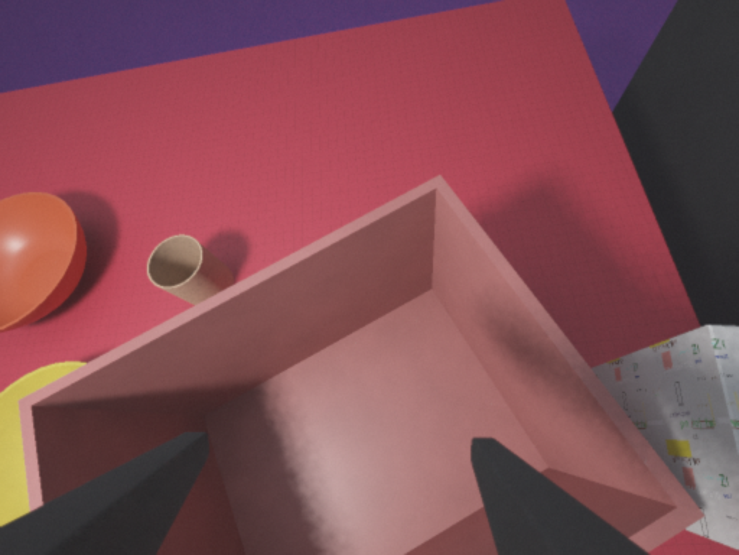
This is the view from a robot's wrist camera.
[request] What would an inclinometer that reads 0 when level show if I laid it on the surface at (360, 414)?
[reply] About 0°.
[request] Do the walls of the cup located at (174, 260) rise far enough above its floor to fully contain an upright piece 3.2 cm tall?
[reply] Yes.
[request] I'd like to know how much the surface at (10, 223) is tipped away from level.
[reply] About 58°.
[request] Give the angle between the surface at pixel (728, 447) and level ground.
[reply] About 90°.
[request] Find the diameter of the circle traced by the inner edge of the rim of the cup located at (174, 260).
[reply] About 5.5 cm.
